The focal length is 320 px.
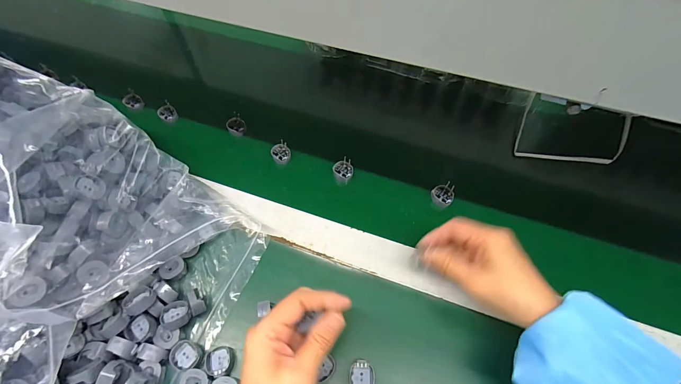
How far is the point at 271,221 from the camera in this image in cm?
40.9

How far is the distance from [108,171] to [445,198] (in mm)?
407

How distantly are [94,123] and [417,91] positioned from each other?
514 mm

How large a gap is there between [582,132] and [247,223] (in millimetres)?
597

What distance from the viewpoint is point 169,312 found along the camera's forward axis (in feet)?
1.12

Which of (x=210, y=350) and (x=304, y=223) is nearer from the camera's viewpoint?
(x=210, y=350)

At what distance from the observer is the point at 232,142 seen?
47.4 centimetres

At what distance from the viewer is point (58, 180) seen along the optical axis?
34.0 cm

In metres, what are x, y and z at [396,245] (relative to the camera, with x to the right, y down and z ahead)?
(0.069, 0.066, 0.389)

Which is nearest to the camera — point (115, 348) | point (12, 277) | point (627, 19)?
point (12, 277)

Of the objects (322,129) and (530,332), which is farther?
(322,129)

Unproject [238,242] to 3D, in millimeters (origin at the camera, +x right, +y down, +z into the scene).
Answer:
(-127, 63, 395)

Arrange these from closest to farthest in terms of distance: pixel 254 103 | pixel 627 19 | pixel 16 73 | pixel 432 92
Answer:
1. pixel 16 73
2. pixel 627 19
3. pixel 432 92
4. pixel 254 103

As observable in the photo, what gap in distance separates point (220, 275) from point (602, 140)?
66.1 centimetres

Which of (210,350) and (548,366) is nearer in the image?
(548,366)

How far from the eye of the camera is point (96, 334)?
316 millimetres

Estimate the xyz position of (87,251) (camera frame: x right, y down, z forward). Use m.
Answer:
(-0.251, 0.059, 0.315)

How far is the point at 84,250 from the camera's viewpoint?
1.028 ft

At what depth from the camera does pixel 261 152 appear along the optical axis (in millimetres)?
479

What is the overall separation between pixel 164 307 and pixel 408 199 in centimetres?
32.2

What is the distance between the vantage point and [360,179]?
46.9cm

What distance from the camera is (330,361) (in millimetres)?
326

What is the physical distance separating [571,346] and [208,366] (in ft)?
1.08
